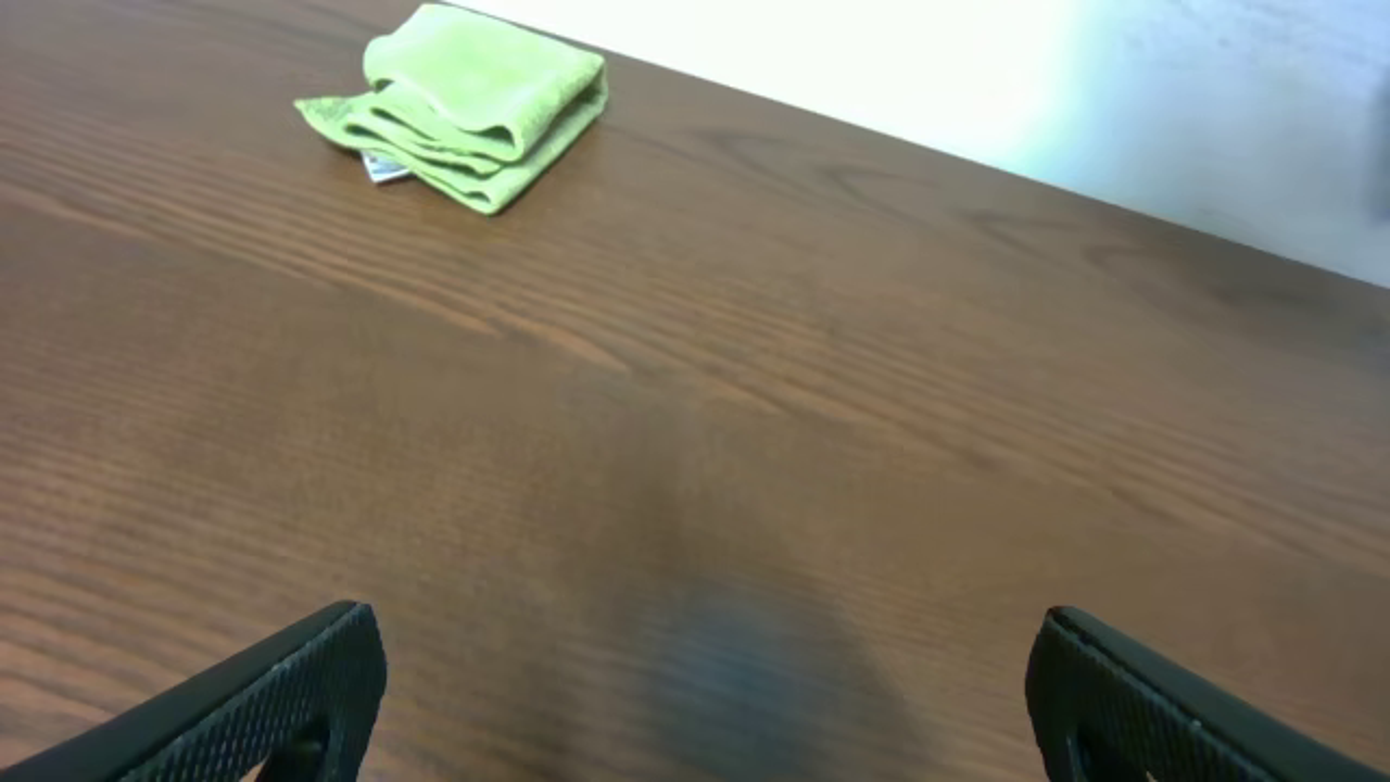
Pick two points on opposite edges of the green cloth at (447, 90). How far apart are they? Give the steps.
Real size ≈ 12.4 cm
Opposite edges: (365, 52), (568, 146)
Size in pixels = √((568 - 365)² + (146 - 52)²) = 224 px
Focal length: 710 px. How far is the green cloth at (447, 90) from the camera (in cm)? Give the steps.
Depth = focal length × real size / size in pixels = 710 × 12.4 / 224 = 39.3 cm
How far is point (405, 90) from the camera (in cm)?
38.3
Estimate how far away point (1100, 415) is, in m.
0.380
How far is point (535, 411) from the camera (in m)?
0.290
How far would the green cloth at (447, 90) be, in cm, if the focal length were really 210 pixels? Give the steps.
Depth = focal length × real size / size in pixels = 210 × 12.4 / 224 = 11.6 cm
